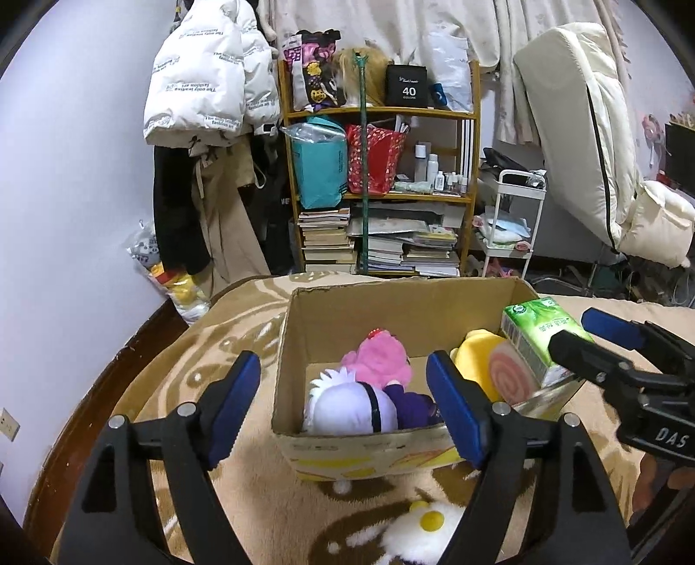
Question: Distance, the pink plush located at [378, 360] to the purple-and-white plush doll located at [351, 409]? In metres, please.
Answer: 0.077 m

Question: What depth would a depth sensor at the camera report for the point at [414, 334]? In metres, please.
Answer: 0.281 m

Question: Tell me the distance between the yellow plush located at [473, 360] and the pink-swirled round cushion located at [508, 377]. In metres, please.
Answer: 0.060 m

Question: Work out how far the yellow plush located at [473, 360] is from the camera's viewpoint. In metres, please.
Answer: 0.245 m

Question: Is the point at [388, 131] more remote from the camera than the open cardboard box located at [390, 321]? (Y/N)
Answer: Y

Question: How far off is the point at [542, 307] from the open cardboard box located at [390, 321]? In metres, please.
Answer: 0.150 m

